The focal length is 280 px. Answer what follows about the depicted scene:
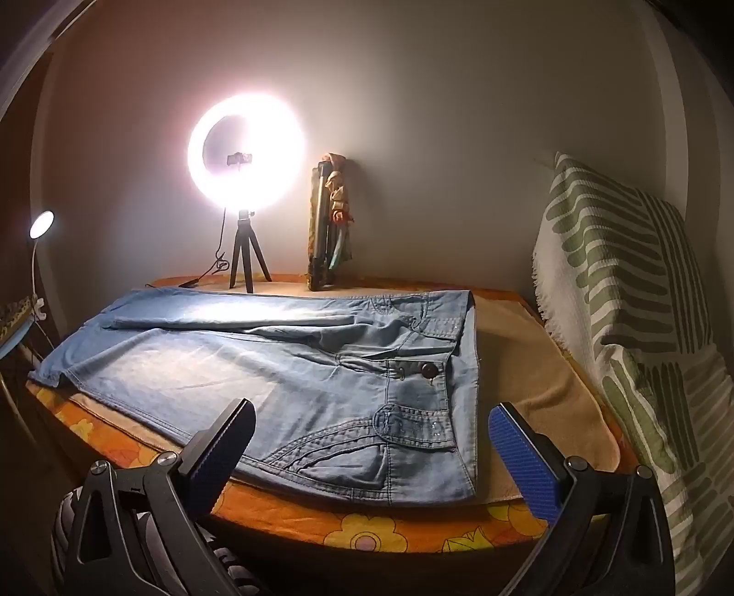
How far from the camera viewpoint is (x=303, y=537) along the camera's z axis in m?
0.185

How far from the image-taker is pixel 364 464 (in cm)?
24.5

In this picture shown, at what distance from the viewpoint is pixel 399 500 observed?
21.4 cm

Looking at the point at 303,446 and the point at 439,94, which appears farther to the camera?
the point at 439,94

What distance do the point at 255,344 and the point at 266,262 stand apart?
0.373 meters

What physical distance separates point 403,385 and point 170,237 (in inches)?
33.37

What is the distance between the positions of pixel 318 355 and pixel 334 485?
21.3 centimetres

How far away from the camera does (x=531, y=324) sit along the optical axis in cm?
55.5

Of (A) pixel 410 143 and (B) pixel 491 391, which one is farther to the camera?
(A) pixel 410 143

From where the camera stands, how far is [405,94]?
515 mm

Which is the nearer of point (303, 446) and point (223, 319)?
point (303, 446)

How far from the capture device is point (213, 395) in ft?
1.049

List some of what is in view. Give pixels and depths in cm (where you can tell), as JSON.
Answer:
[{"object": "striped cloth", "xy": [633, 298]}, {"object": "folded tripod", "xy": [328, 225], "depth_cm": 63.1}, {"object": "beige cloth", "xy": [528, 367], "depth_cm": 42.3}, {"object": "pants", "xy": [257, 367], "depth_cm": 37.3}, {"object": "lit ring light", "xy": [246, 165]}]

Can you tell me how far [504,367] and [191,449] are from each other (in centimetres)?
44.3

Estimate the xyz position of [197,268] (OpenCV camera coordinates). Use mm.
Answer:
(-547, -148, 768)

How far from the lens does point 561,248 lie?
527 mm

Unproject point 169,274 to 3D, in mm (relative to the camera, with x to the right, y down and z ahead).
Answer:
(-689, -139, 782)

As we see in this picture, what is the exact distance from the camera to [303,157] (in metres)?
0.603
